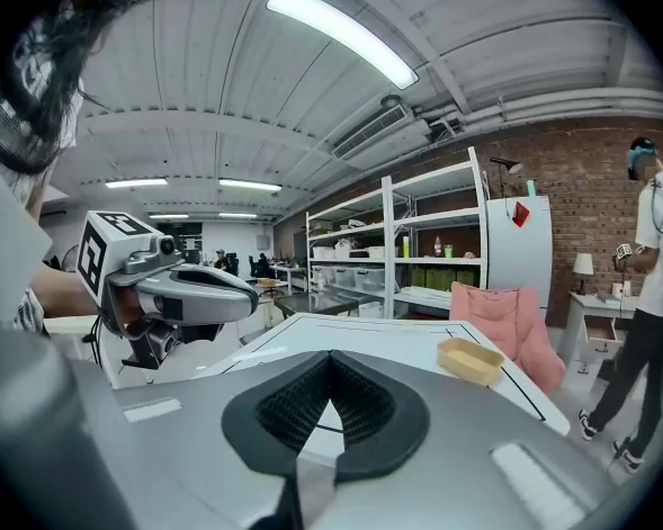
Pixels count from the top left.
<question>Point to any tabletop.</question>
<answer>[366, 334]</answer>
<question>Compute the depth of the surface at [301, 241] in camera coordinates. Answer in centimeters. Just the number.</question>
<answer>446</answer>
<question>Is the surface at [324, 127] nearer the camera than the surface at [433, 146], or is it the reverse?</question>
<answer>surface at [433, 146]</answer>
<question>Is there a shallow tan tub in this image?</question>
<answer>yes</answer>
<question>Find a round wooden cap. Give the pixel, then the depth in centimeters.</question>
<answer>can't see any round wooden cap</answer>
